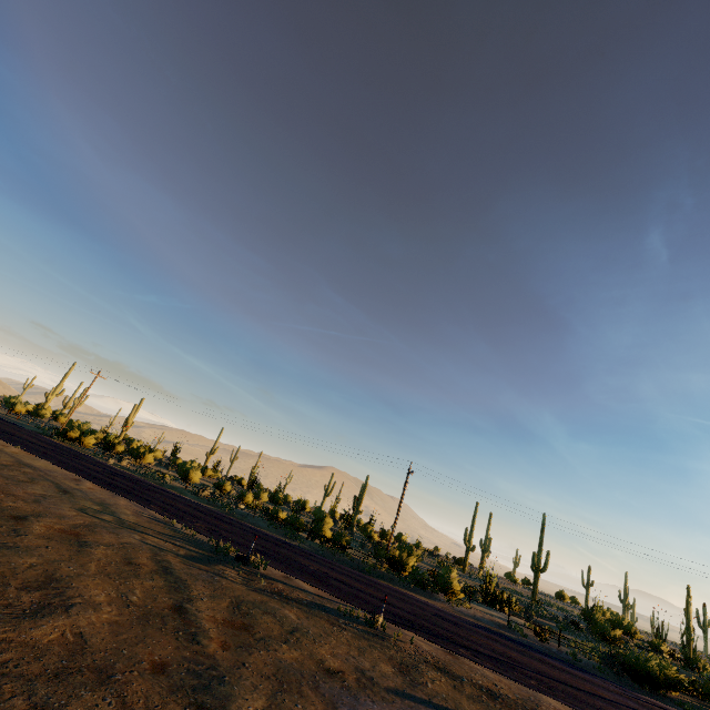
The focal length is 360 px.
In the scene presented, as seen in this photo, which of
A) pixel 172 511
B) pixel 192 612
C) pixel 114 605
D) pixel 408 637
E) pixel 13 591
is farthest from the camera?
pixel 172 511

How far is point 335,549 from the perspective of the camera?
85.8 feet

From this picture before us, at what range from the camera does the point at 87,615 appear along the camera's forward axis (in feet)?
25.4

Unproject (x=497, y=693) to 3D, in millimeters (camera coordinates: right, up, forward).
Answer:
(4480, -10651, 11156)

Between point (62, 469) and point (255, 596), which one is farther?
point (62, 469)

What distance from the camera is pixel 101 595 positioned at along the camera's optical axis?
8789mm

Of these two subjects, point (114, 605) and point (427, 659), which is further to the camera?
point (427, 659)

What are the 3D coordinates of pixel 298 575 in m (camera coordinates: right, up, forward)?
(-2.63, -10.33, 16.66)

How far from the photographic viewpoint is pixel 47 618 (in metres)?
7.14

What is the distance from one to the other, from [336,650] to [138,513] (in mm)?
12900

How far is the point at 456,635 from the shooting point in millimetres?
16141

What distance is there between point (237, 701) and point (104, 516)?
12.4 meters

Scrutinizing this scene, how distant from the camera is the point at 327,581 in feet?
56.9

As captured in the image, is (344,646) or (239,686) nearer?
(239,686)

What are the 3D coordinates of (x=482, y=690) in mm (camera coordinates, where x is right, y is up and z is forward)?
(3947, -10428, 11031)

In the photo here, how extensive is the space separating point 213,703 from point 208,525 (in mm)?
15830

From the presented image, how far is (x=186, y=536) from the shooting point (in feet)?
54.9

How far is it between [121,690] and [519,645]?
20.5 metres

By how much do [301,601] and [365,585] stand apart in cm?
801

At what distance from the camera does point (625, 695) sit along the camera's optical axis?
16.3 m

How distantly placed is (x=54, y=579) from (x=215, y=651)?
4433mm

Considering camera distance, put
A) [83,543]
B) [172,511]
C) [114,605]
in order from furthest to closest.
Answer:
[172,511] > [83,543] > [114,605]

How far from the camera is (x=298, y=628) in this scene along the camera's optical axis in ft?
35.8
